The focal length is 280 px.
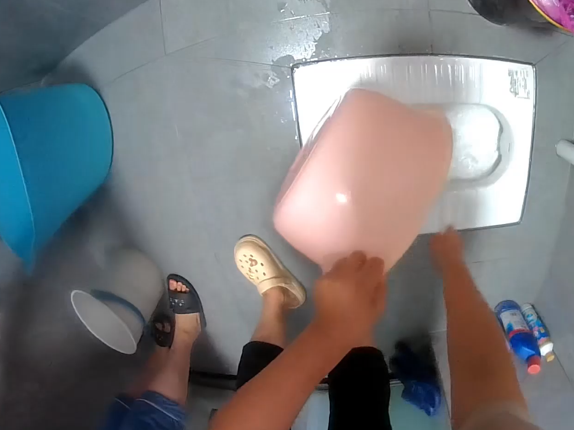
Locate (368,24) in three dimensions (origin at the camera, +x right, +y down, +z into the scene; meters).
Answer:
(0.140, -0.386, 0.457)

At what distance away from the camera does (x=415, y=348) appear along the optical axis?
2.568ft

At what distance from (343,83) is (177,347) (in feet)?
2.777

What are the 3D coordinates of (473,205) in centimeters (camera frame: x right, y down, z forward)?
(45.5, -2.4, 58.9)

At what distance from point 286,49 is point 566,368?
1133 millimetres

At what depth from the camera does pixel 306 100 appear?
564 mm

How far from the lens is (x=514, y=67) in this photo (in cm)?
41.5

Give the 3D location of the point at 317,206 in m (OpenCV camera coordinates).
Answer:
(0.034, -0.009, 0.317)

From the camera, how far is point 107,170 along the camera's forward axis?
70.1 centimetres

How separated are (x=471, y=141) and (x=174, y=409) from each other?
106.3 centimetres

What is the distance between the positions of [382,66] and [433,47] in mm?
118

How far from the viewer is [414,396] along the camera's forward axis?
699mm

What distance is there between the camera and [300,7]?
469 millimetres

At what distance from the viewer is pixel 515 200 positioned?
553mm

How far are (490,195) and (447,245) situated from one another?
1.011 ft

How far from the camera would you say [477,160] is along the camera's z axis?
0.601 m

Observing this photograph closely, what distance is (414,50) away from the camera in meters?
0.463
